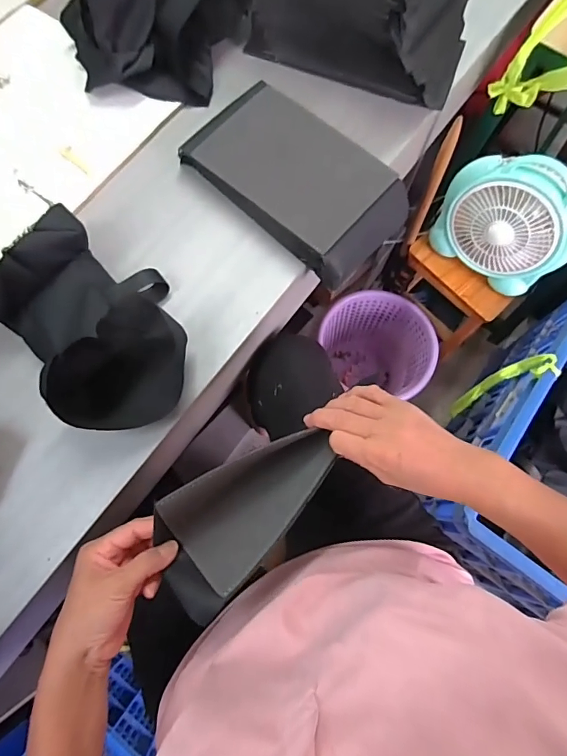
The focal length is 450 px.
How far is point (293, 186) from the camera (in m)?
0.560
